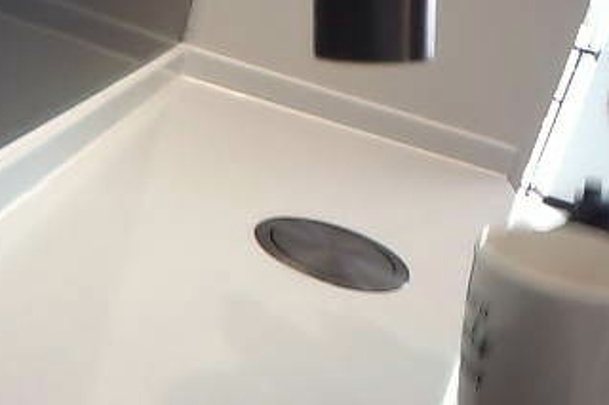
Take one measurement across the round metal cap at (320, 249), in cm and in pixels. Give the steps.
True span ≈ 16.7 cm
Opposite edges: (257, 224), (406, 283)
Apparent span = √((406 - 257)² + (283 - 224)²) = 160 px
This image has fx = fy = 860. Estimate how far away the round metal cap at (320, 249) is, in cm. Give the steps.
Depth = focal length × true span / apparent span = 860 × 16.7 / 160 = 89.8 cm
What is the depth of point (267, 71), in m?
1.411
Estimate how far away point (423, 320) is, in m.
0.799
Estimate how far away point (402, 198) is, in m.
1.155
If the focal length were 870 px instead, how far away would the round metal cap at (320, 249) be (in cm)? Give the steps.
Depth = focal length × true span / apparent span = 870 × 16.7 / 160 = 90.8 cm
